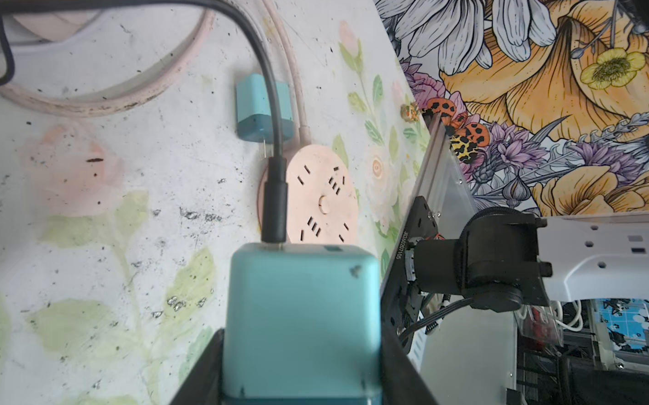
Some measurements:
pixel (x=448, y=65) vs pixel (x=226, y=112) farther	pixel (x=448, y=65)
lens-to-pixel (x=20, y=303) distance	13.6 centimeters
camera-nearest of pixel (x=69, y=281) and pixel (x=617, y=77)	pixel (x=69, y=281)
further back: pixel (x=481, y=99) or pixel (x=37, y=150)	pixel (x=481, y=99)
